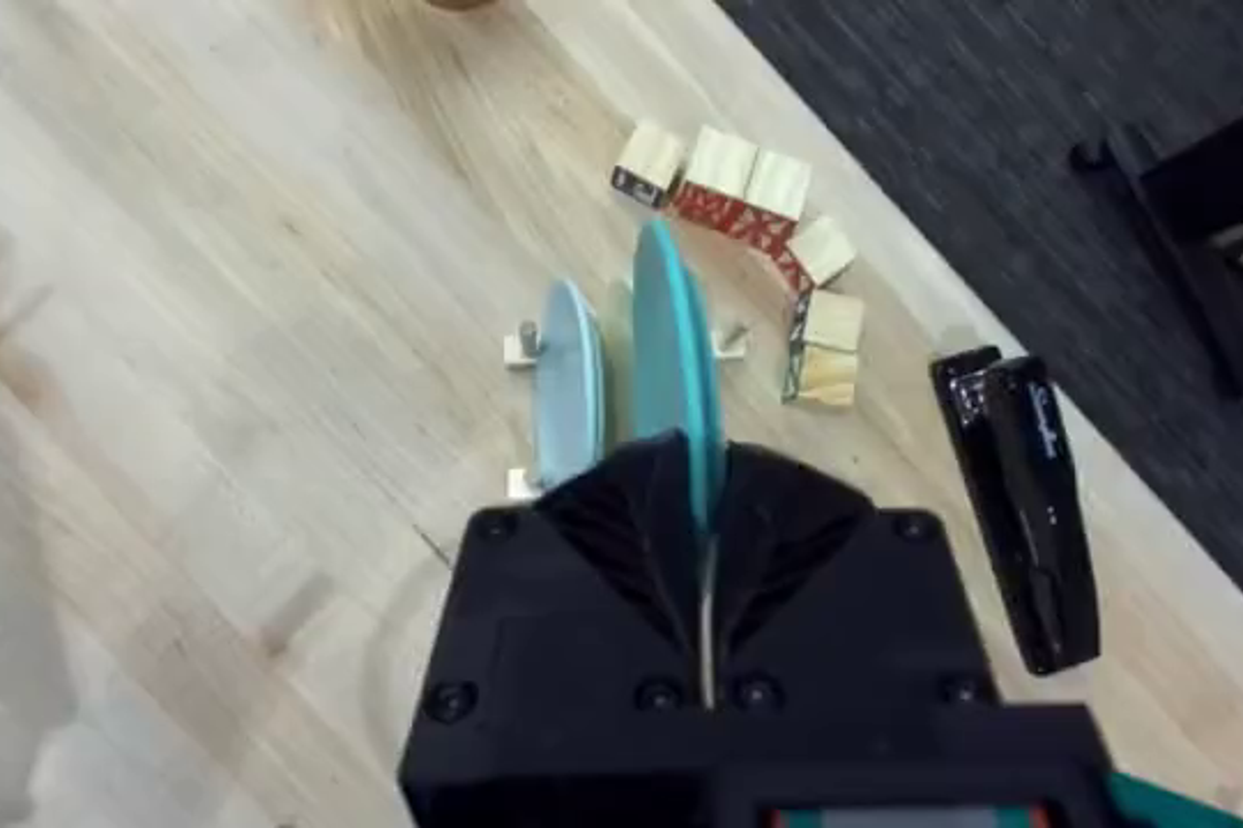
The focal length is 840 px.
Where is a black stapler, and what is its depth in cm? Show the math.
Location: (1023, 497)
Opposite edges: (982, 349), (1079, 663)
Apparent size = sqrt((1079 - 982)^2 + (663 - 349)^2) = 329 px
Actual size: about 17.5 cm
Depth = focal length * actual size / apparent size = 840 * 17.5 / 329 = 44.7 cm
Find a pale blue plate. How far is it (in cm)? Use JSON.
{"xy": [565, 403], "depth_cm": 37.5}
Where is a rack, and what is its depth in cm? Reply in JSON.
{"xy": [519, 348], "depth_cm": 42.6}
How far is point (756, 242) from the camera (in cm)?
46.4
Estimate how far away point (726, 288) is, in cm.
46.6
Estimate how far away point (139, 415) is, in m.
0.41
